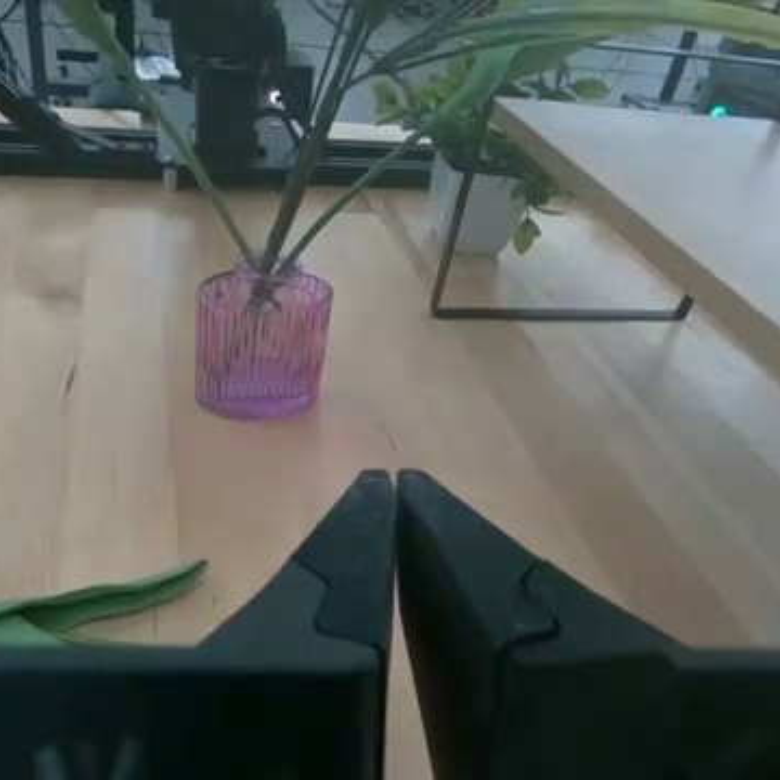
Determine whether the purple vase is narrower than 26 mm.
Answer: No.
